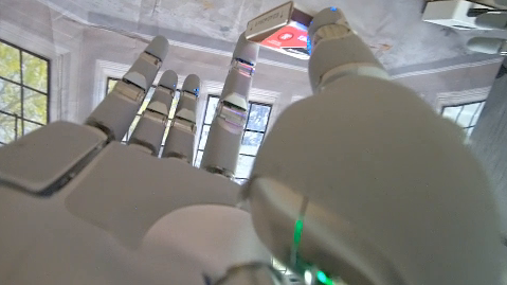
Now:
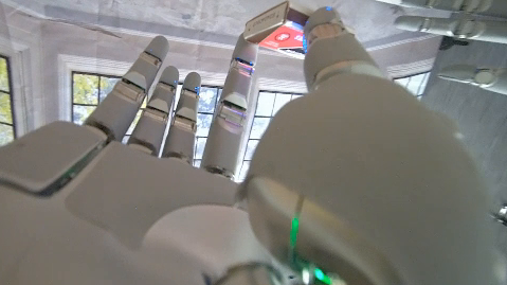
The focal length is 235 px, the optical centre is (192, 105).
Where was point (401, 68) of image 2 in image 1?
[453, 95]
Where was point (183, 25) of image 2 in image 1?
[221, 38]
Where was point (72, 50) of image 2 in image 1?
[110, 56]
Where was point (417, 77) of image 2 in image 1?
[471, 107]
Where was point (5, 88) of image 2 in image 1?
[44, 89]
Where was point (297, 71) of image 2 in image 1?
hidden
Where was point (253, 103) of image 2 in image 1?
hidden
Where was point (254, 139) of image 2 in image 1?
hidden
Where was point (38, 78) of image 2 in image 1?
[75, 82]
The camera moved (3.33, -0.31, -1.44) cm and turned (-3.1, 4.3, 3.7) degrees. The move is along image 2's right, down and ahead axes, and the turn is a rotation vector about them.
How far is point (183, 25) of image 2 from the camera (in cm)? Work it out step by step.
Same point in image 1: (221, 38)
Lens distortion: small, but non-square pixels can throw off triangulation
Depth ≈ 53.1 cm
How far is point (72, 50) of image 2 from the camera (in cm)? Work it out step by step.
Same point in image 1: (110, 56)
Lens distortion: small
With the camera's turn undone = (110, 56) rotated by (3.1, -4.3, -3.7) degrees = (85, 47)
Parallax in x = 85 - 72 = 13 px
Pixels from centre = 85 - 192 = -107 px
Depth = (focal length * move right - pixels from centre * move ahead) / parallax = (235 * 3.33 - (-107) * (-1.44)) / 13 = (782.55 - 154.08) / 13 = 628.47 / 13 = 48.3 cm
